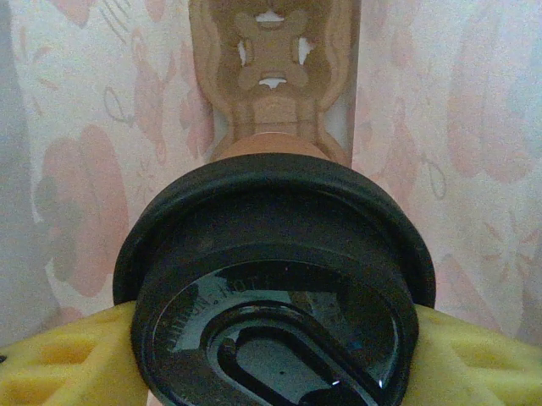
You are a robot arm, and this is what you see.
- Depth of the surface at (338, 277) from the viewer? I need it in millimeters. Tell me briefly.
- Around 69 mm.
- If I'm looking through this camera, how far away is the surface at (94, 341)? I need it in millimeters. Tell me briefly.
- About 70 mm from the camera.
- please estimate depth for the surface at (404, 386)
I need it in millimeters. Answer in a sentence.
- The depth is 82 mm.
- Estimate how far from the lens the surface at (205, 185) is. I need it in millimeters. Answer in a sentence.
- That's 74 mm.
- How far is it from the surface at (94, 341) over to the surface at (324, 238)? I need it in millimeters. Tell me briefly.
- Roughly 54 mm.
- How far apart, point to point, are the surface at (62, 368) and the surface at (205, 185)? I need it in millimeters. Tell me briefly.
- Just about 44 mm.
